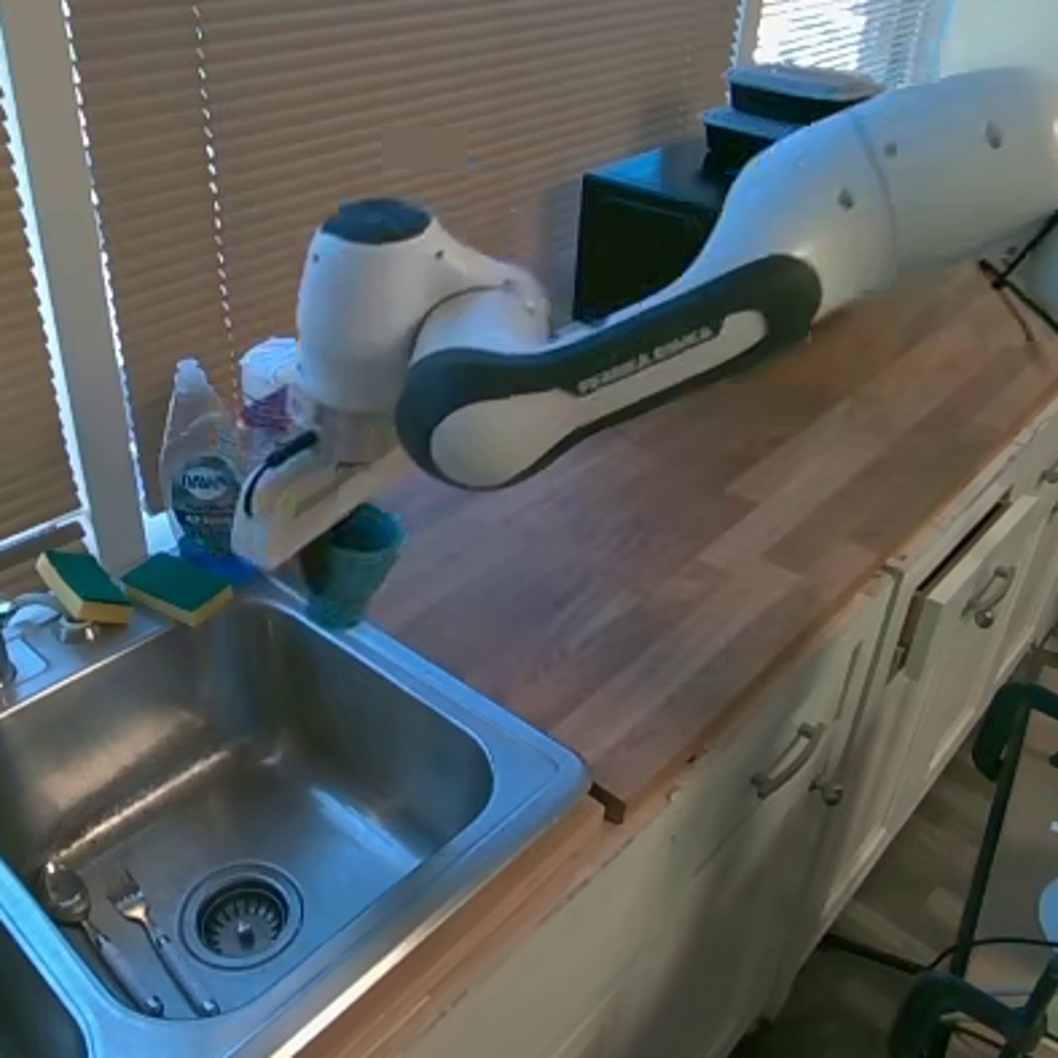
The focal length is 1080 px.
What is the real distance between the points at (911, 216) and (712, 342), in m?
0.129
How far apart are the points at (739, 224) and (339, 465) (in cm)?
32.7
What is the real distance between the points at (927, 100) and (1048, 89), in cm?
6.0
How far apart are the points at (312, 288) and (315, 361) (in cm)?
5.4
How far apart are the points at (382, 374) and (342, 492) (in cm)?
12.6
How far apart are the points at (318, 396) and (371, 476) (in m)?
0.124
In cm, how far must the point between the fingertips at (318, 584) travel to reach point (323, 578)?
2.7
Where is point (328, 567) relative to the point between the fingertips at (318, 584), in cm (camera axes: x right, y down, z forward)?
1.1, -1.6, -2.8
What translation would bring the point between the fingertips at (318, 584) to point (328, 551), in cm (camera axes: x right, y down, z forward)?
1.1, -3.1, -4.4
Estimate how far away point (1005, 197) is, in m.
0.602
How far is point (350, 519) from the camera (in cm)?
88.8
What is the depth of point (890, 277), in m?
0.645
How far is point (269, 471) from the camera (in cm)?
75.5
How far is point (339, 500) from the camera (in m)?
0.836
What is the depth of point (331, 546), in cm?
88.5
